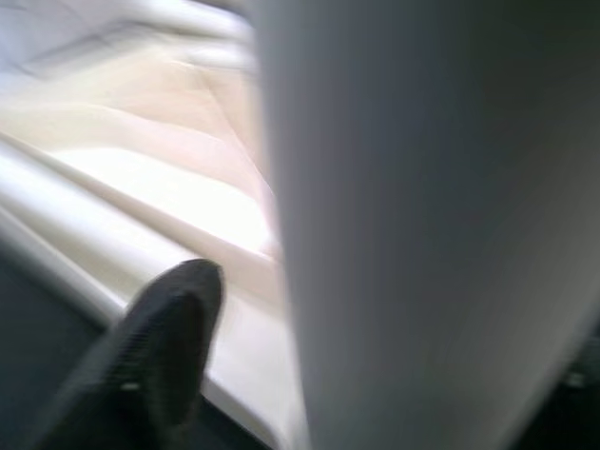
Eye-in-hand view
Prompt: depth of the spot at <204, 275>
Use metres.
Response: around 0.084 m

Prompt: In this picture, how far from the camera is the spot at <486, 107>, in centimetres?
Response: around 4.2 cm

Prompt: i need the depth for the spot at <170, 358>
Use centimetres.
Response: around 6.7 cm

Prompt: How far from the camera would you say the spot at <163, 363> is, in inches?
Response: around 2.6 in

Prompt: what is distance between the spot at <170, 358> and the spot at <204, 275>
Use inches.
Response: around 0.8 in

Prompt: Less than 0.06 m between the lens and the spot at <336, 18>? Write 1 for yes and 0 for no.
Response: 1

